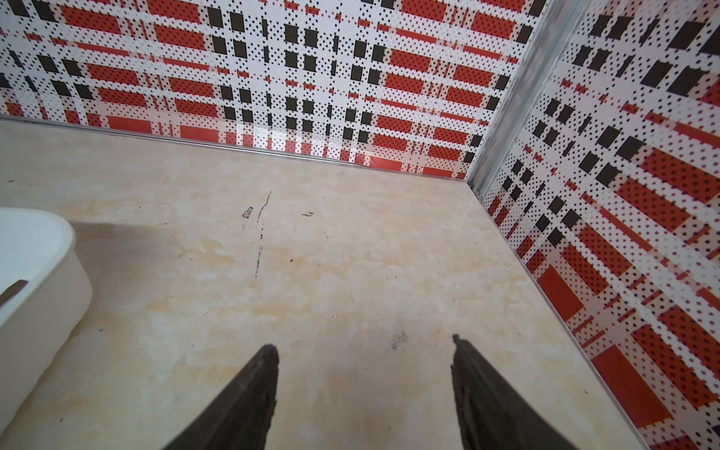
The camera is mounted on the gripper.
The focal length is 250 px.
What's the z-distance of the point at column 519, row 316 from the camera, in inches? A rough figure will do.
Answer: 11 in
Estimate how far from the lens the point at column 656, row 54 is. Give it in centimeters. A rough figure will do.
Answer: 27 cm
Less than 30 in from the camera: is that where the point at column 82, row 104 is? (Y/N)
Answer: Y
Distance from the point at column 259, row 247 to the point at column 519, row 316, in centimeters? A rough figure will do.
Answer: 31 cm
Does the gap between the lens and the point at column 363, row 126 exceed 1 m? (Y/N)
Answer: N
